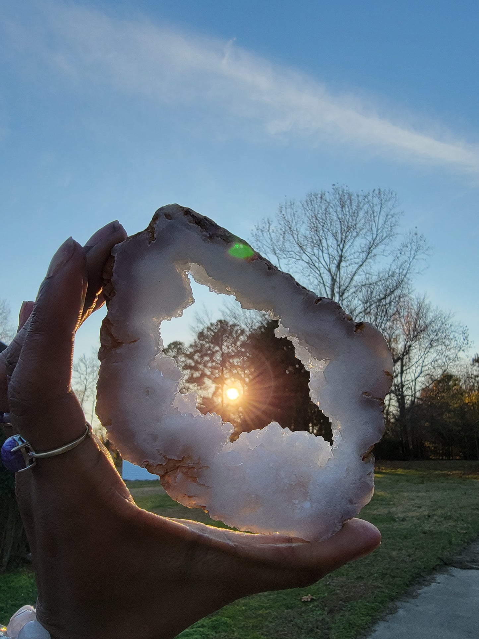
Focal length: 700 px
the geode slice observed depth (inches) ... 8.2
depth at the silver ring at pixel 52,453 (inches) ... 7.0
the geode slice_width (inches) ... 3.0
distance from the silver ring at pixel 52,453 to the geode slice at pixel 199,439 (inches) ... 1.8
